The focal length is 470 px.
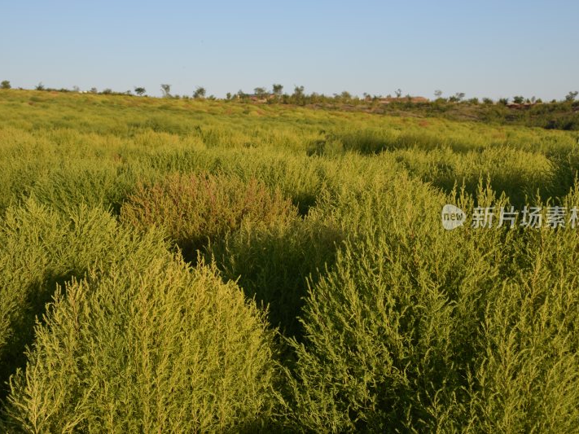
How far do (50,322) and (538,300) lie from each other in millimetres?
2784

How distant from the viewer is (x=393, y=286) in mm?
2864

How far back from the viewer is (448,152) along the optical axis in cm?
1026

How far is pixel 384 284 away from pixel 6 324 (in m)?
2.75

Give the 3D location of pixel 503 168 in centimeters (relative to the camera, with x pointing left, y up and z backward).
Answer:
(-329, 75, -721)

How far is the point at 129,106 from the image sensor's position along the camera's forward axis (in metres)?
36.7

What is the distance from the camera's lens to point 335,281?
3109 millimetres

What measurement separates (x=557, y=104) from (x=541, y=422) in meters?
51.8

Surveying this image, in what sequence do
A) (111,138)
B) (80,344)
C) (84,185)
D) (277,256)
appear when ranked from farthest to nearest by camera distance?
1. (111,138)
2. (84,185)
3. (277,256)
4. (80,344)

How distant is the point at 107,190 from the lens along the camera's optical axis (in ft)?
22.3

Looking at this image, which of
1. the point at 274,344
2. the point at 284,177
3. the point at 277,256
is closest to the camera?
the point at 274,344

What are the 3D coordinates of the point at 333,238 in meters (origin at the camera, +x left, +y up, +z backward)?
(-0.40, -0.19, -4.33)

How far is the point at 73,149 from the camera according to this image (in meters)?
10.7

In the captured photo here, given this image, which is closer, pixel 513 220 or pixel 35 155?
pixel 513 220

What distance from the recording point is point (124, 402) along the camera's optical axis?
2.34 meters

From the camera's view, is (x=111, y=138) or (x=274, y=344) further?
(x=111, y=138)

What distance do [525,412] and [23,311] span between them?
11.3 feet

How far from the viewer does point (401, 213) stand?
3.72m

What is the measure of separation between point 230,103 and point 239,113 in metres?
14.1

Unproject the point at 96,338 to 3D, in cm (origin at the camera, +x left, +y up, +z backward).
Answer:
(102, -64, -252)

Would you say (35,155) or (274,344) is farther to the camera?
(35,155)

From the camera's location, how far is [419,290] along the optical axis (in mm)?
2862

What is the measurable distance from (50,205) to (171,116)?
715 inches
